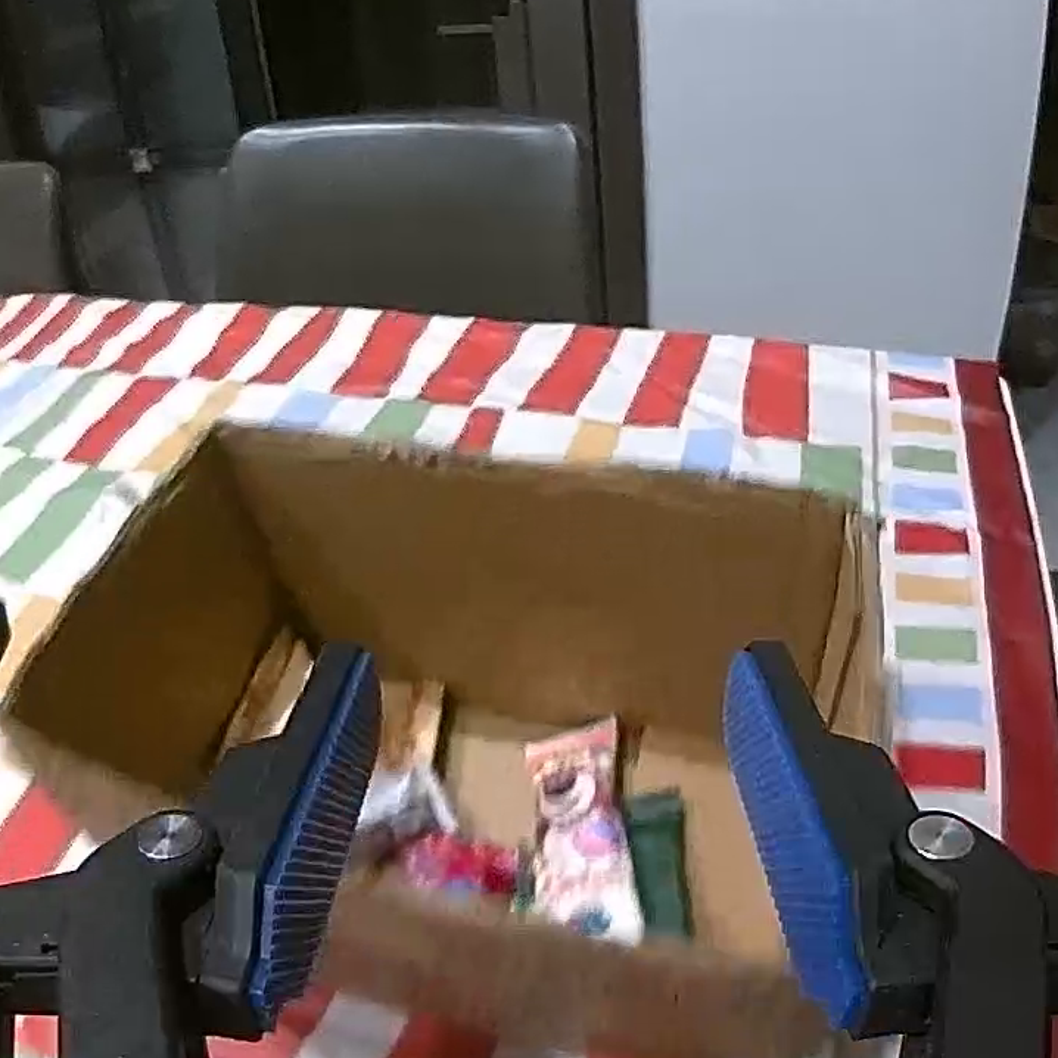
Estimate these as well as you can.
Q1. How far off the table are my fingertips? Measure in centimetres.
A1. The tips are 22.3 centimeters up.

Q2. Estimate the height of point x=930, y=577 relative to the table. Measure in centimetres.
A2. It's 0.0 centimeters up.

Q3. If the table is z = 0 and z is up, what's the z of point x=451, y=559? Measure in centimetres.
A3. Its height is 10.4 centimeters.

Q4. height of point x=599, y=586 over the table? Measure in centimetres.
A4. It's 10.1 centimeters up.

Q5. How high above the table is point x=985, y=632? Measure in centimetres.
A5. It's 0.0 centimeters up.

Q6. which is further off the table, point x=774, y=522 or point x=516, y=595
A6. Point x=774, y=522 is higher.

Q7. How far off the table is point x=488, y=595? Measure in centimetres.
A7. Its height is 8.7 centimeters.

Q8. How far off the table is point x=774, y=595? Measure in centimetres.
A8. Its height is 10.7 centimeters.

